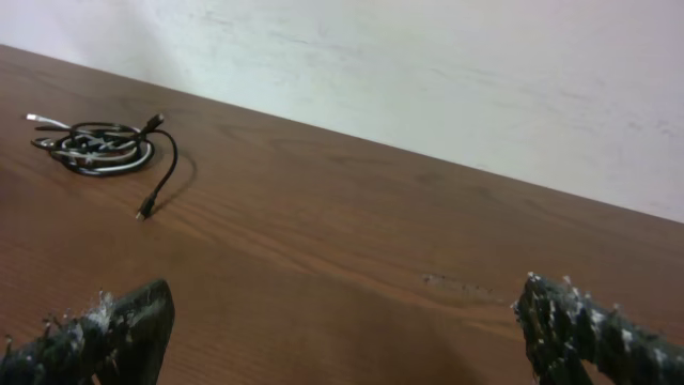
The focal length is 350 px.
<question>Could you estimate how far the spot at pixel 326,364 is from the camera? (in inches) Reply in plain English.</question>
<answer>The depth at the spot at pixel 326,364 is 10.1 in.</answer>
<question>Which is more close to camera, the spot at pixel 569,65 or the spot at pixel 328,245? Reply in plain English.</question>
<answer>Out of the spot at pixel 569,65 and the spot at pixel 328,245, closest to the camera is the spot at pixel 328,245.</answer>
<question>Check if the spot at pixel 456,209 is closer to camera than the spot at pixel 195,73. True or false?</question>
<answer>True</answer>
